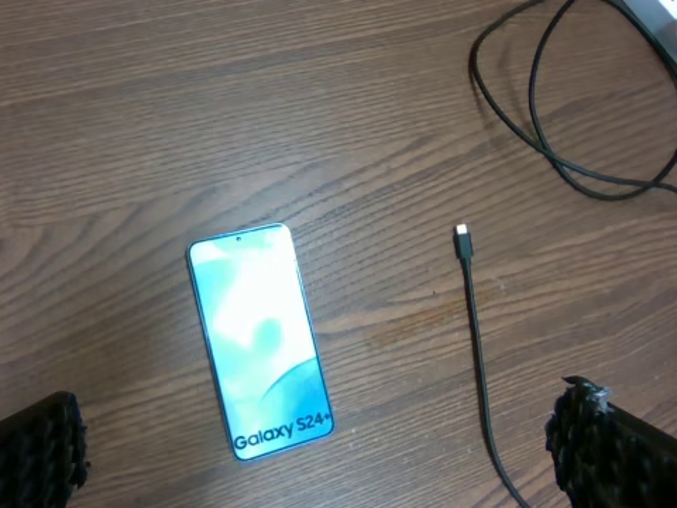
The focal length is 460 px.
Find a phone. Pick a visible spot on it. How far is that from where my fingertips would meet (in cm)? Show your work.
Where the fingertips would meet: at (299, 417), depth: about 9.5 cm
Phone: at (241, 261), depth: about 33.0 cm
Forward = object depth - fingertip depth = 33.0 - 9.5 = 23.5 cm
Right of the fingertips: about -4.4 cm
Down from the fingertips: about -2.9 cm
Straight-line distance = sqrt(forward^2 + right^2 + down^2) = sqrt(23.5^2 + (-4.4)^2 + (-2.9)^2) = 24.1 cm
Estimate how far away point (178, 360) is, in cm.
32.2
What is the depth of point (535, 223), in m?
0.40
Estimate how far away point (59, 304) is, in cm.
30.9
